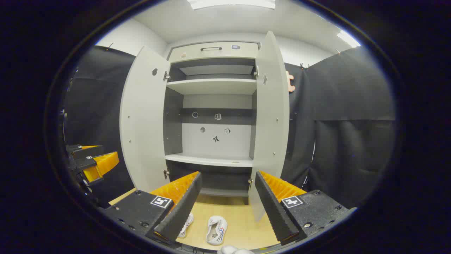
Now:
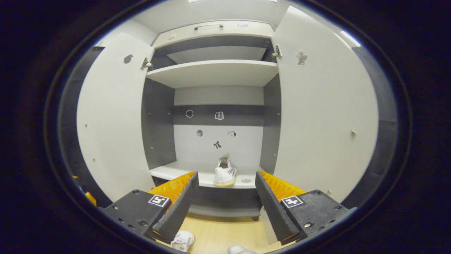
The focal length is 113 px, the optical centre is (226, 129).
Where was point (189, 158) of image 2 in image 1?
[194, 149]
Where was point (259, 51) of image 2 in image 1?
[248, 68]
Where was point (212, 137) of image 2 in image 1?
[212, 133]
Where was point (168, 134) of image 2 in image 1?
[178, 130]
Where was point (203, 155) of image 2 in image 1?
[205, 147]
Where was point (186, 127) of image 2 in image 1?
[192, 125]
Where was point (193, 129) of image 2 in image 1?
[198, 126]
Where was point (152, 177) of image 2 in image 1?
[166, 160]
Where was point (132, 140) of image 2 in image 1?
[156, 131]
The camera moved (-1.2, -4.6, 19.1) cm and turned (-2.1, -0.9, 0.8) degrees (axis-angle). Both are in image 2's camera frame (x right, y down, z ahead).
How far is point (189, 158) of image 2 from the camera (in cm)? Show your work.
Same point in image 1: (194, 149)
Lens distortion: too large to triangulate
Depth by eye ~ 60.6 cm
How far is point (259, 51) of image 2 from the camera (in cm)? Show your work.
Same point in image 1: (248, 68)
Lens distortion: too large to triangulate
Depth by eye ~ 38.9 cm
